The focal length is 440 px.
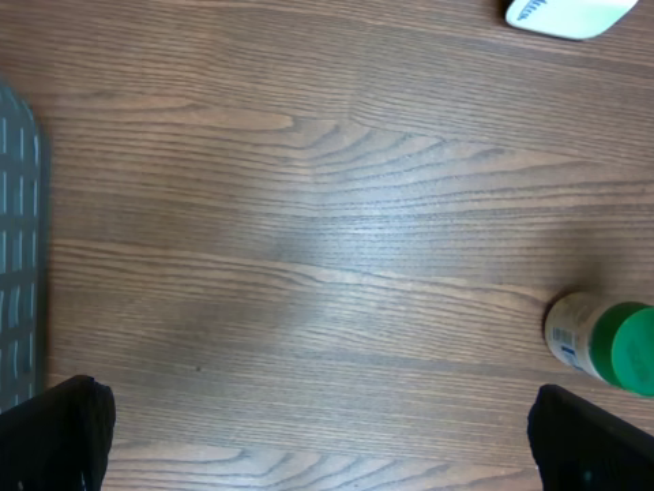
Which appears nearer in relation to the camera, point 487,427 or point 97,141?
point 97,141

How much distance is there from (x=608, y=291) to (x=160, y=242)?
1.307 ft

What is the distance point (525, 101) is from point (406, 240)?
16.2 centimetres

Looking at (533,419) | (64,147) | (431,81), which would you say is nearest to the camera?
(533,419)

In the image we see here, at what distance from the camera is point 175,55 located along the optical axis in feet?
1.18

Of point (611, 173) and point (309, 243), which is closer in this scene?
point (309, 243)

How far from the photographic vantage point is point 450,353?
0.39 metres

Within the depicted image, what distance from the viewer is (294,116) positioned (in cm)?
37.0

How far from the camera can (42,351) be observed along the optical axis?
0.34 m

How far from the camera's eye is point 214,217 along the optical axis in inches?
14.36

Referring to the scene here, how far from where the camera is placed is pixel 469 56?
385 millimetres

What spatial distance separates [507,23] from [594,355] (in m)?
0.28

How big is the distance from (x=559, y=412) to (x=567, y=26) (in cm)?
39.1

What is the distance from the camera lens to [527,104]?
392mm

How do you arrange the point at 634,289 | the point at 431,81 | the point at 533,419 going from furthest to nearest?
1. the point at 634,289
2. the point at 431,81
3. the point at 533,419

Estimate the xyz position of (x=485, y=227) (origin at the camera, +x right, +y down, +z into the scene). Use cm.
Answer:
(13.9, -1.6, 39.0)

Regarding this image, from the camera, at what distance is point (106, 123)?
13.91 inches

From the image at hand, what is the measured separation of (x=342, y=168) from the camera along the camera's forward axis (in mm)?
375

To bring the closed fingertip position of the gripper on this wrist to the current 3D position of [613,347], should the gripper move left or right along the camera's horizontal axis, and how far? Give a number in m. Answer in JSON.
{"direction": "right", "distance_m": 0.195}

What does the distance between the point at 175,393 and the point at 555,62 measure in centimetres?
43.7

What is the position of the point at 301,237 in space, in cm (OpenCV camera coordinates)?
(-2.1, -0.6, 37.3)

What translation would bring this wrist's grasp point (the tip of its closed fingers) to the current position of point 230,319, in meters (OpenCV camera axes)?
(-0.078, 0.028, 0.273)

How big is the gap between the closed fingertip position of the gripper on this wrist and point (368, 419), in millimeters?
314

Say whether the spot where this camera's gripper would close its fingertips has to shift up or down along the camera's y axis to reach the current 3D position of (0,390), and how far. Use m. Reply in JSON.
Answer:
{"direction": "down", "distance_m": 0.056}

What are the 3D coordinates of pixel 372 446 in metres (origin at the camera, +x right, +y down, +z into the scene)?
(0.040, 0.176, 0.385)

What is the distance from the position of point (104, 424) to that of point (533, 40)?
1.424 feet

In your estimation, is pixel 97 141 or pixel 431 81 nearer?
pixel 97 141
